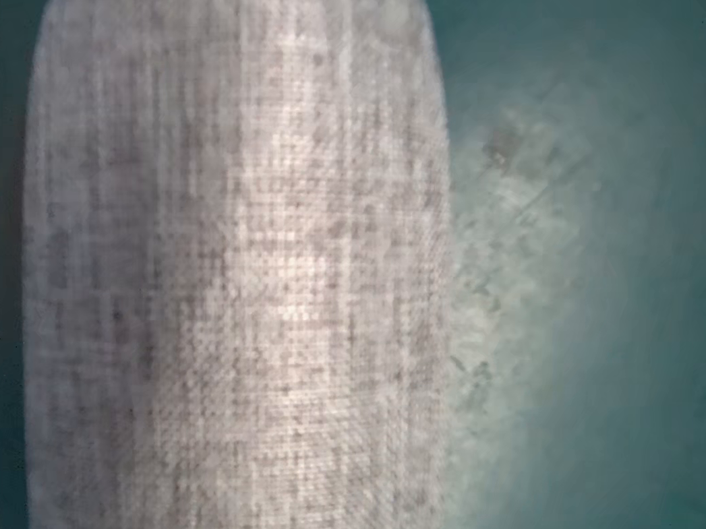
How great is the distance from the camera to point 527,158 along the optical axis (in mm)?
99

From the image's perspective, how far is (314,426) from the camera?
0.058 m

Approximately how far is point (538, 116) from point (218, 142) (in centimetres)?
6.8

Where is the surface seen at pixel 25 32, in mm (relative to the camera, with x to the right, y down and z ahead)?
(-63, -42, 77)

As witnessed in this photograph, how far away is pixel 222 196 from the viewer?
5.3cm

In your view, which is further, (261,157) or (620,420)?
(620,420)

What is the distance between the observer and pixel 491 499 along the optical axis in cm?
10.3

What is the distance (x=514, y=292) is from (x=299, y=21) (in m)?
0.066

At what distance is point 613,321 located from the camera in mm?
105

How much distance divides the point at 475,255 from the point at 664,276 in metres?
0.036

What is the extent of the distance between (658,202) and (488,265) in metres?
0.032

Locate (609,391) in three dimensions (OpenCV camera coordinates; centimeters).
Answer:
(4.9, 2.4, 10.6)

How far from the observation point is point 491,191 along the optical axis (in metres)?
0.098

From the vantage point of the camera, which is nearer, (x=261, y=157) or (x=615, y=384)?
(x=261, y=157)

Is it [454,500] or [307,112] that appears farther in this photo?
[454,500]

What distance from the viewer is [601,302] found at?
104mm

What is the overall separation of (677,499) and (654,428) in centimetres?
1.5

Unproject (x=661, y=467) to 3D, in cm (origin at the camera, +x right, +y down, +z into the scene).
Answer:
(6.0, 3.9, 10.9)

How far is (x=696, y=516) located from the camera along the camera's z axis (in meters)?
0.111

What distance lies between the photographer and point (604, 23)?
0.099 metres

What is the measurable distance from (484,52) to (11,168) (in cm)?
9.3
